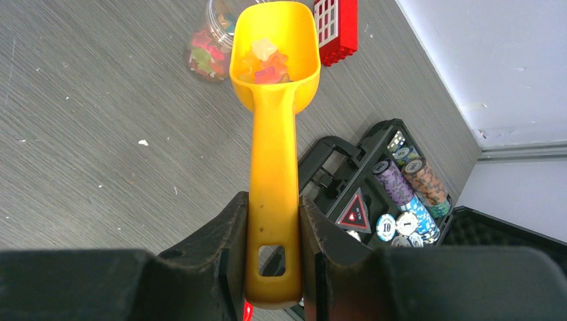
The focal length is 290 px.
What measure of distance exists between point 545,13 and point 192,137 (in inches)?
22.71

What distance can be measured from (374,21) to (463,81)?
25.5 centimetres

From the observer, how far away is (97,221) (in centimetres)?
30.1

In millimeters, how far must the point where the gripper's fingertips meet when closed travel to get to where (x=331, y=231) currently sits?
61

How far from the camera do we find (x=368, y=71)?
504 mm

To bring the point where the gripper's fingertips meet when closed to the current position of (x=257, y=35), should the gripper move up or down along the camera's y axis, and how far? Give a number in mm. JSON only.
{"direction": "up", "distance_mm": 118}

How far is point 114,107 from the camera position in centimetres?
31.3

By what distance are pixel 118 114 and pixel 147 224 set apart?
0.125 metres

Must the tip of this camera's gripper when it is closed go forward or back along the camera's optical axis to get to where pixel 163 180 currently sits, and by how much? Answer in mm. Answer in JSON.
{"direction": "forward", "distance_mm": 186}

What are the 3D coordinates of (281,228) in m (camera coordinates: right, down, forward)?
(0.001, 0.026, 0.120)

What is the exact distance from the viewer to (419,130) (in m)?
0.568

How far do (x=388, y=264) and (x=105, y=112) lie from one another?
345mm

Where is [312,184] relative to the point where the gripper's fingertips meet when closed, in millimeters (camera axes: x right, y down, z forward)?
(50, 12, 271)

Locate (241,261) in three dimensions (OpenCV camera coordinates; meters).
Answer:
(-0.015, 0.036, 0.108)

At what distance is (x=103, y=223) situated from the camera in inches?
11.95

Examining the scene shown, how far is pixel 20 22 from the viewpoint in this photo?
0.908 feet

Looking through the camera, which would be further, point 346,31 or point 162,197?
point 346,31

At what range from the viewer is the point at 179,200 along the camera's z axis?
0.343m

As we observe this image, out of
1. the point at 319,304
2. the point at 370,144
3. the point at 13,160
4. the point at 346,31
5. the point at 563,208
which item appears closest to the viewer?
the point at 319,304

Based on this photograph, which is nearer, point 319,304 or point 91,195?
point 319,304

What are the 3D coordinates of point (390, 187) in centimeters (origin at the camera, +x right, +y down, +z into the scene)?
(16.5, 3.5, 43.3)

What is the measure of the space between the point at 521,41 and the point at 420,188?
338 millimetres

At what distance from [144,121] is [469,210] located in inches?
21.24

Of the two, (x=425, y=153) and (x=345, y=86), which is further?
(x=425, y=153)

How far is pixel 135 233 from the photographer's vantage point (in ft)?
1.045

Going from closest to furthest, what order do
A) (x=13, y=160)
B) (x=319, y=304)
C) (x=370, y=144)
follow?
(x=319, y=304) → (x=13, y=160) → (x=370, y=144)

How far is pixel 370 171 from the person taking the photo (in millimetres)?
427
